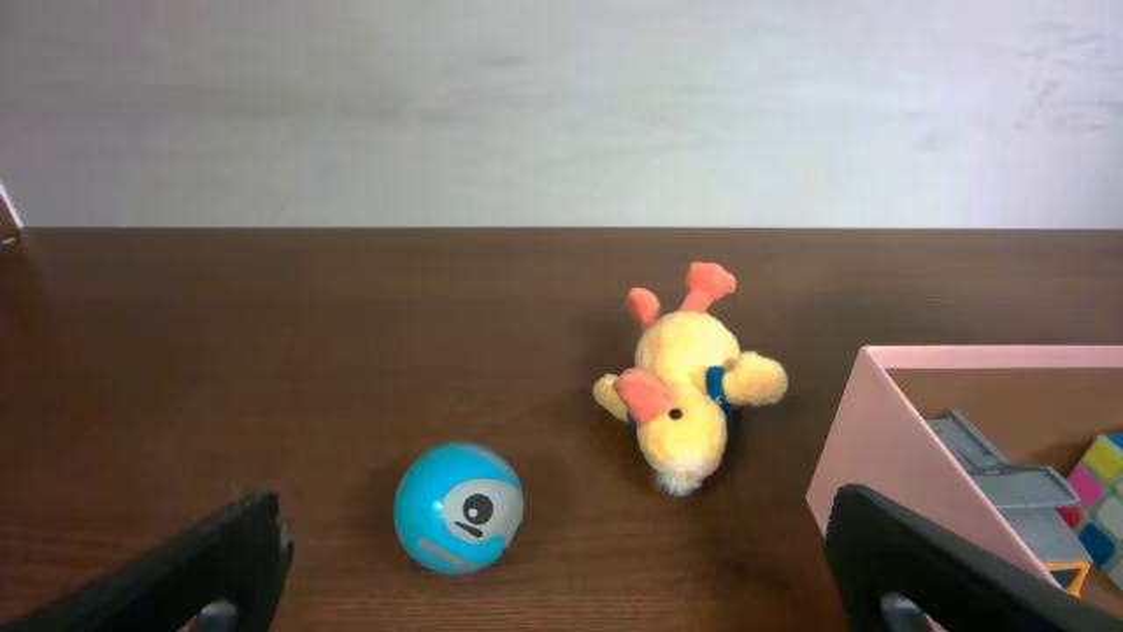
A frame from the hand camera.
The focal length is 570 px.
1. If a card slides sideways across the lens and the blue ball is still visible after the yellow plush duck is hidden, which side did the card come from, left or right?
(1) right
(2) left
1
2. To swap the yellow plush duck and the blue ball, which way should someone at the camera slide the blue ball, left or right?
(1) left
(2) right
2
